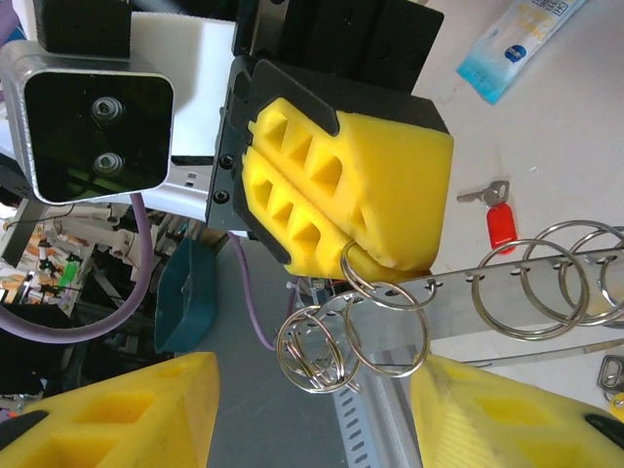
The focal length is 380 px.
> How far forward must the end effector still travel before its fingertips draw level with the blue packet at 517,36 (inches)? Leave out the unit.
14.1
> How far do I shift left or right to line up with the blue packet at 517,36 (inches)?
7.9 to the right
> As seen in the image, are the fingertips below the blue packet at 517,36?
yes
